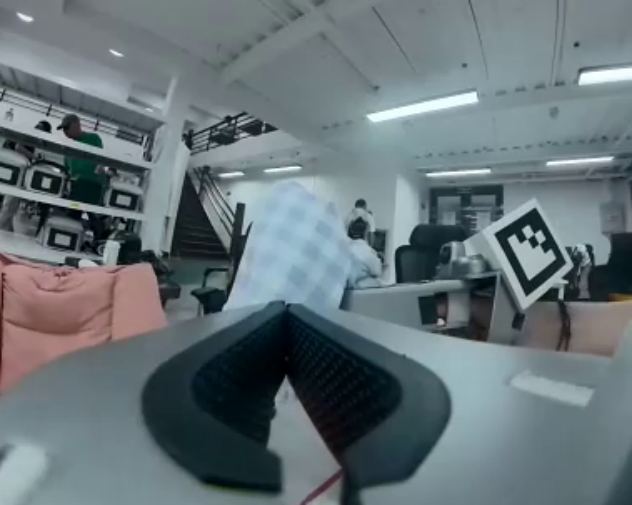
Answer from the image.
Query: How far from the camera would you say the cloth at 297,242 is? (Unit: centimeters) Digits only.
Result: 17.4
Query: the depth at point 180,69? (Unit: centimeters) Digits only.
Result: 207.2
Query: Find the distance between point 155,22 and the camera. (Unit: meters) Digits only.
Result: 1.510
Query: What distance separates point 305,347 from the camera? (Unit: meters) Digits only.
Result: 0.105
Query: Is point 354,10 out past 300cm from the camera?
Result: No.
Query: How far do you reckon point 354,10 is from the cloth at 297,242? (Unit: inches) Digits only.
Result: 85.3
